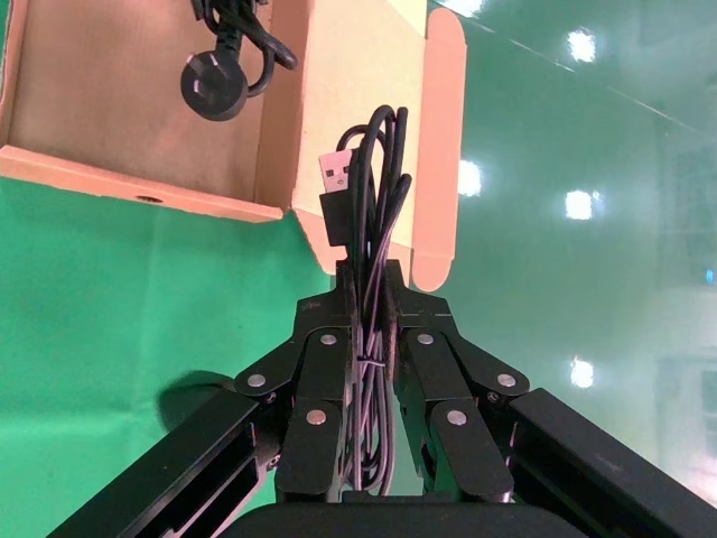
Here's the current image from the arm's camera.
How far does the spot at column 611, row 119 lie from the point of view of this shot? Answer in a sentence.
Answer:
That's 71.8 cm.
how far away is the spot at column 512, row 303 from the camera in this shot
Tell me briefly.
Answer:
Somewhere near 56.6 cm.
what depth is the spot at column 215, row 235 at
Answer in a sentence.
Answer:
The depth is 36.8 cm.
